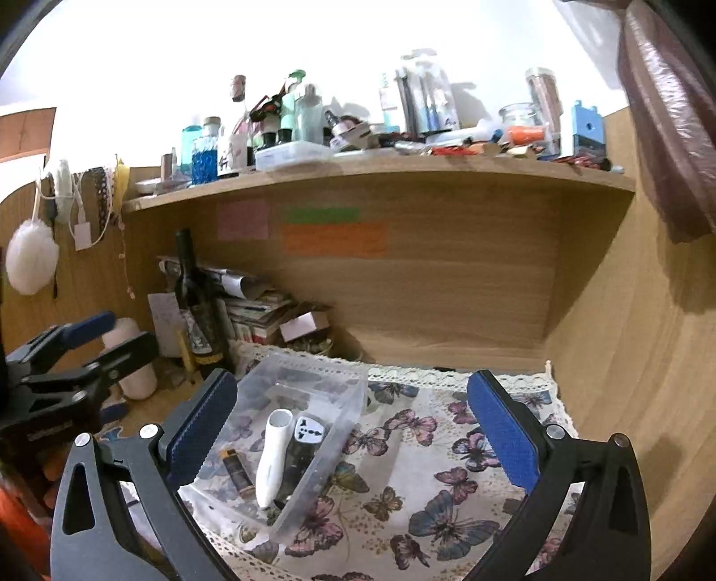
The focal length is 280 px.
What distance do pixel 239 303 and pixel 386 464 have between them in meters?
0.38

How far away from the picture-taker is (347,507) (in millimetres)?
240

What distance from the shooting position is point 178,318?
48.9cm

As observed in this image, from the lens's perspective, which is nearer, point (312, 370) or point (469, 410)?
point (469, 410)

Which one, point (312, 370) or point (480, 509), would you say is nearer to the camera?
point (480, 509)

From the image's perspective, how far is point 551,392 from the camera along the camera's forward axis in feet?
1.10

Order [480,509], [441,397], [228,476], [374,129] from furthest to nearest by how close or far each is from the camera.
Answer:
[441,397]
[374,129]
[228,476]
[480,509]

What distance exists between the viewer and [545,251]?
0.39 m

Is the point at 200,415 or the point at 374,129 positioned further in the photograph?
the point at 374,129

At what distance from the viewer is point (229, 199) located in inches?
21.19

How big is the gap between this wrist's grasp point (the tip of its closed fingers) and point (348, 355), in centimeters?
45.2

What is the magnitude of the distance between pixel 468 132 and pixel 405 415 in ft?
1.26

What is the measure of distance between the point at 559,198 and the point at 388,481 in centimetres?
50.3

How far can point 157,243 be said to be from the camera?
1.579 feet

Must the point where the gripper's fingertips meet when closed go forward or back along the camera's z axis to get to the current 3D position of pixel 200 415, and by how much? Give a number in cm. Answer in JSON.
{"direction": "back", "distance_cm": 5.4}

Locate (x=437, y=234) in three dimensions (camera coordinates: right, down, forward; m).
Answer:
(0.148, -0.105, 0.444)

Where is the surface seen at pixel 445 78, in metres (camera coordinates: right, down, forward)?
(0.153, -0.347, 0.317)

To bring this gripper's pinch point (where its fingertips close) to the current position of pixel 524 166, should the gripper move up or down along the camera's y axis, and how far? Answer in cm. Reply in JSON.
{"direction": "up", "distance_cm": 15.3}

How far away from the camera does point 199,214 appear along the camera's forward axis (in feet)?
1.88

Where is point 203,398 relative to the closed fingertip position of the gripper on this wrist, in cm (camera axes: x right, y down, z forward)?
(-5.2, -0.1, -4.7)

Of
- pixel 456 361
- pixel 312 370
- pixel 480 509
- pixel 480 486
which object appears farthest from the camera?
pixel 456 361

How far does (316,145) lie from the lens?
245 millimetres

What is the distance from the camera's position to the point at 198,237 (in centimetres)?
59.8

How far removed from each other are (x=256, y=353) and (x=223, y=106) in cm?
57.3

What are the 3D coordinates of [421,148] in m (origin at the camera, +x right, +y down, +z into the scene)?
(0.068, -0.141, 0.229)

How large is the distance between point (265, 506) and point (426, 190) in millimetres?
504

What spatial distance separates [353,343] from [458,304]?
0.23 m
